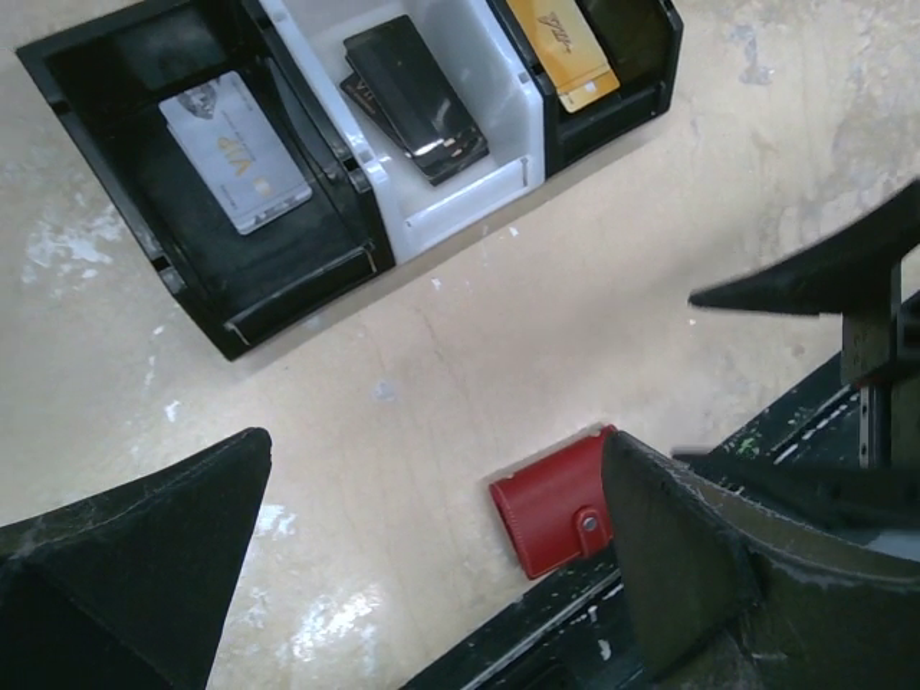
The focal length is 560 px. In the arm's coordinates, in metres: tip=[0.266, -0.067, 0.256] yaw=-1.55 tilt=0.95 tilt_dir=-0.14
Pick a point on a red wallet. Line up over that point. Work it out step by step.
Red wallet: pixel (551, 503)
Going straight down, the gripper lands at: (373, 419)
Gap right in the picture ≈ 0.122 m
Gap up in the picture ≈ -0.060 m
Picture right, in the arm's axes = (cos(yaw), sin(yaw)) = (cos(-1.55), sin(-1.55)) = (0.021, -1.000)
Picture up, in the arm's axes = (-sin(yaw), cos(yaw)) = (1.000, 0.021)
Move = gap right · picture right + gap up · picture up = 0.122 · (0.021, -1.000) + (-0.060) · (1.000, 0.021) = (-0.057, -0.123) m
Goal = tip + move = (0.266, -0.067) + (-0.057, -0.123) = (0.209, -0.190) m
Length of the move = √((-0.057)² + (-0.123)²) = 0.136 m
Lined up already (within 0.02 m)? 0.136 ≥ 0.02, so no
